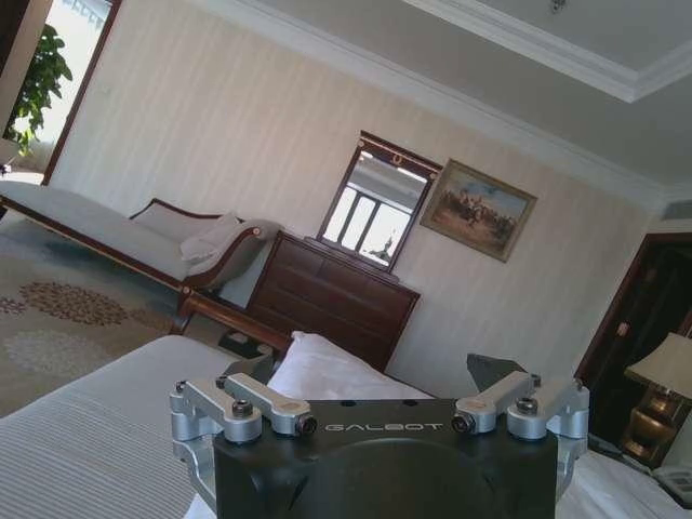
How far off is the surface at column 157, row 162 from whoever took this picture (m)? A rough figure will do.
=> 3.6
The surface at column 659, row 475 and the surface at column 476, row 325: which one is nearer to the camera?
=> surface at column 659, row 475
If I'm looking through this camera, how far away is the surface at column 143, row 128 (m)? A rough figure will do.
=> 3.6
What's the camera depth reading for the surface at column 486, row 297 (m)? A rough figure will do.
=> 3.6
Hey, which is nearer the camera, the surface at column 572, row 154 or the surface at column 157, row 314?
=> surface at column 157, row 314
